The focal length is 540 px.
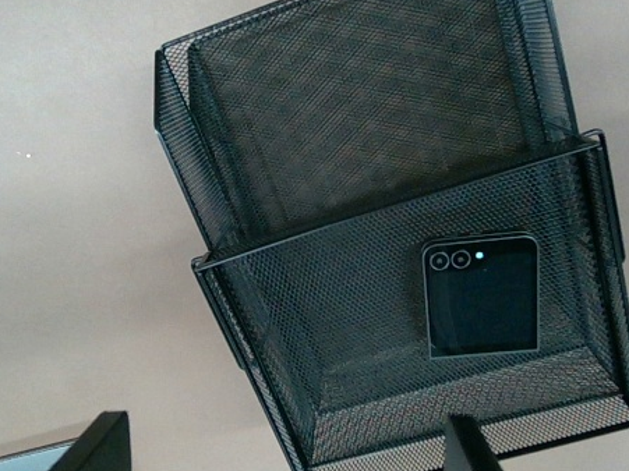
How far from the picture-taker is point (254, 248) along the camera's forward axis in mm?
325

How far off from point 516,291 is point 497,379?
0.135 meters

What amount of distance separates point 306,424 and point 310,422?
1.1 cm

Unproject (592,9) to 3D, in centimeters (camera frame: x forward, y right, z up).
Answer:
(40.5, 21.4, 17.5)

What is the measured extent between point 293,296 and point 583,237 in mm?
249

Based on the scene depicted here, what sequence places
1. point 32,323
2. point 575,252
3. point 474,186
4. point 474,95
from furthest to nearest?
point 32,323
point 474,95
point 575,252
point 474,186

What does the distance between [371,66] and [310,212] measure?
0.135m

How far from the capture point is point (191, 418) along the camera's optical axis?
56.6cm

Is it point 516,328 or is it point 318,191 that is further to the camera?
point 318,191

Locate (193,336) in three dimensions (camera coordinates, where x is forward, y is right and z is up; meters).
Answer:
(0.532, -0.118, -0.099)

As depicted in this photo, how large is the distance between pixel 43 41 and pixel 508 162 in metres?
0.380

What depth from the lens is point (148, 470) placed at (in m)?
0.595

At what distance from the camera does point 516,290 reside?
0.336 meters

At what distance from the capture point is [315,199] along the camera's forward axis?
1.562 feet

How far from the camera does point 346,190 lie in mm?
470

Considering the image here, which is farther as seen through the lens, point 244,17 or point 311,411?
point 311,411

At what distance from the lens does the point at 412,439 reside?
0.405 m

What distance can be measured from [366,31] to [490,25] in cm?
9.7

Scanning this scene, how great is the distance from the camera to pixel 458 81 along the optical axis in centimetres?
43.0

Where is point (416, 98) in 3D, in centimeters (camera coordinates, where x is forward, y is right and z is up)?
(43.7, 8.3, 11.2)

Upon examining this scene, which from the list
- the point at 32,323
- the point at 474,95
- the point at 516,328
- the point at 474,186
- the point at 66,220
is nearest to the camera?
the point at 474,186

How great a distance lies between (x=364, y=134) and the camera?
1.480ft

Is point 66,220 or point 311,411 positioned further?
point 66,220
